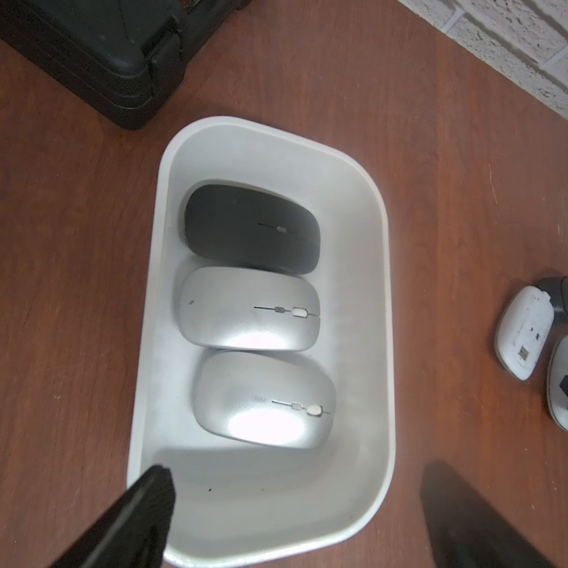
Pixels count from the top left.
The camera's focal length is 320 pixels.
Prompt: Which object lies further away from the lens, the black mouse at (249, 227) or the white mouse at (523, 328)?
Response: the white mouse

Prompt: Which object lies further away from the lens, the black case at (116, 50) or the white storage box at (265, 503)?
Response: the white storage box

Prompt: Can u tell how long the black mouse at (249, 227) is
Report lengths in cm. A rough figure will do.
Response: 11 centimeters

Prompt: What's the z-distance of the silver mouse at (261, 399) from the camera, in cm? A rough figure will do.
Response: 22 centimeters

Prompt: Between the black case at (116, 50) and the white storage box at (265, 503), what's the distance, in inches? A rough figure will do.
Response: 11 inches

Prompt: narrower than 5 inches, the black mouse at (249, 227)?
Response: yep

